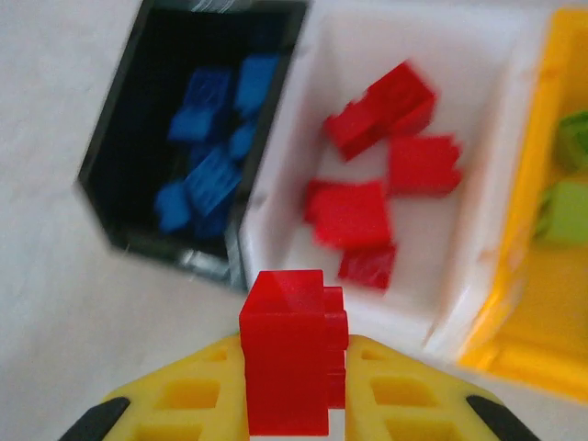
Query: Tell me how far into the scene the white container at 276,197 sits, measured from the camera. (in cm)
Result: 20.2 cm
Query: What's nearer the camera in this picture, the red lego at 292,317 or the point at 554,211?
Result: the red lego at 292,317
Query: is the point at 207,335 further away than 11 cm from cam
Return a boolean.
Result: true
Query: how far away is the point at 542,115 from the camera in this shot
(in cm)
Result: 16.1 cm
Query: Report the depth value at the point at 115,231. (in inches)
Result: 10.1 in
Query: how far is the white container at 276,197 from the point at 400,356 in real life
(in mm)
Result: 135 mm
